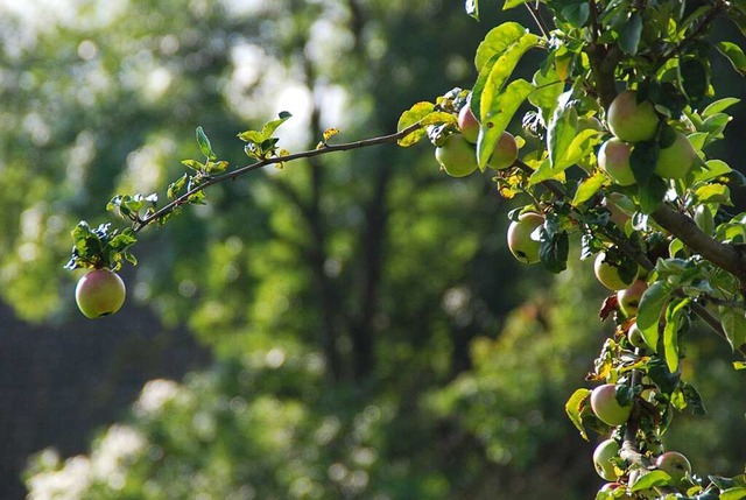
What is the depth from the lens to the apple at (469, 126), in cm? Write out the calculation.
Edges: (459, 110), (476, 142)
Physical size parallel to the image plane ~ 4.6 cm
Apparent size = sqrt((476 - 459)**2 + (142 - 110)**2) = 36 px
Focal length ~ 2980 px
Distance = focal length * physical size / apparent size = 2980 * 4.6 / 36 = 380.8 cm
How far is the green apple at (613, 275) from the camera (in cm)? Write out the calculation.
Edges: (595, 258), (634, 281)
Physical size parallel to the image plane ~ 5.9 cm
Apparent size = sqrt((634 - 595)**2 + (281 - 258)**2) = 45 px
Distance = focal length * physical size / apparent size = 2980 * 5.9 / 45 = 390.7 cm
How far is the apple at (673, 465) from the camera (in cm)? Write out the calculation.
Edges: (659, 455), (690, 475)
Physical size parallel to the image plane ~ 4.6 cm
Apparent size = sqrt((690 - 659)**2 + (475 - 455)**2) = 37 px
Distance = focal length * physical size / apparent size = 2980 * 4.6 / 37 = 370.5 cm
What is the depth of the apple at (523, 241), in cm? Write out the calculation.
Edges: (527, 211), (527, 264)
Physical size parallel to the image plane ~ 6.8 cm
Apparent size = 264 - 211 = 53 px
Distance = focal length * physical size / apparent size = 2980 * 6.8 / 53 = 382.3 cm
